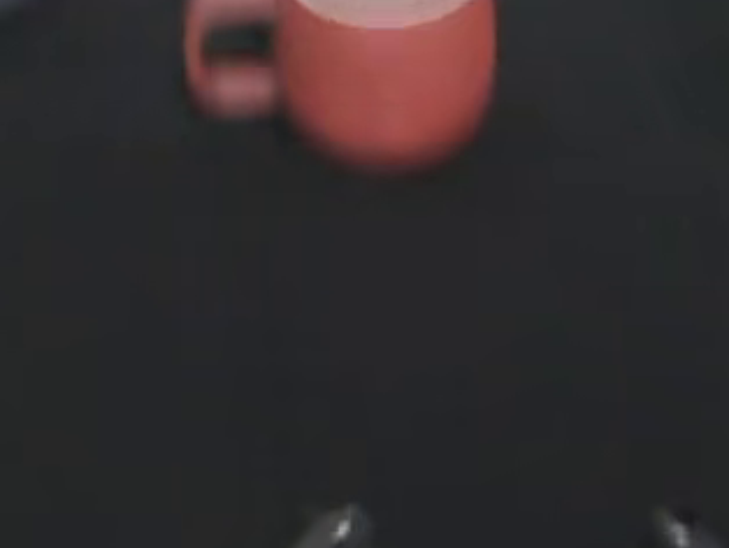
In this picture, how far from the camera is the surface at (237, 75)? approx. 18.9 inches
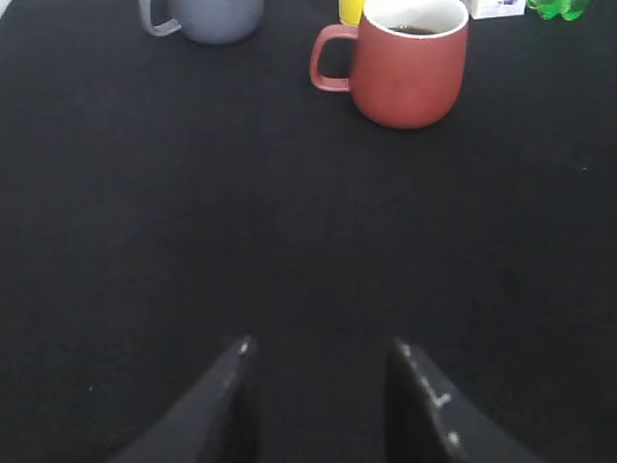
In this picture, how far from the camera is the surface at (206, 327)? approx. 12.8 inches
